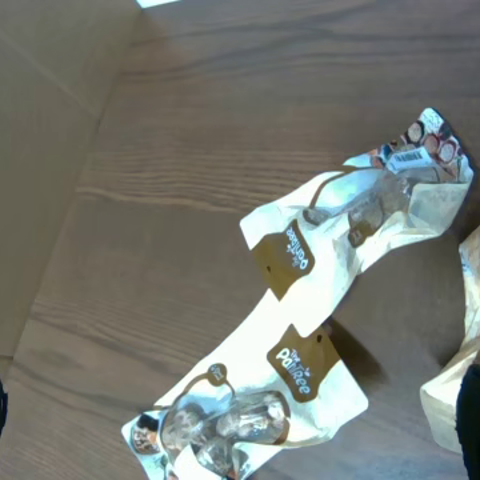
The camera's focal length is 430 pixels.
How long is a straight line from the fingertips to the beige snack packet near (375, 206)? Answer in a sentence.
The gap between the jaw tips and the beige snack packet near (375, 206) is about 34.5 centimeters.
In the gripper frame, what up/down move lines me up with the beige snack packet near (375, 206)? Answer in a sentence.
The TCP, moving up or down in the gripper's frame to center on the beige snack packet near (375, 206), needs to go 7.4 centimeters down.
